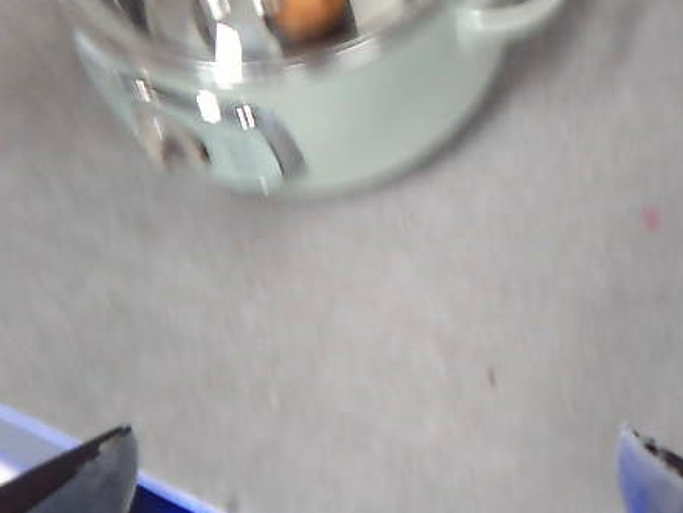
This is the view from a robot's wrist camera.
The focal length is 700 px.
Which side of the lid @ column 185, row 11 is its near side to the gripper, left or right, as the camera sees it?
right
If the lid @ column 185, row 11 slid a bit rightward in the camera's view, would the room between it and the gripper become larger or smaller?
smaller
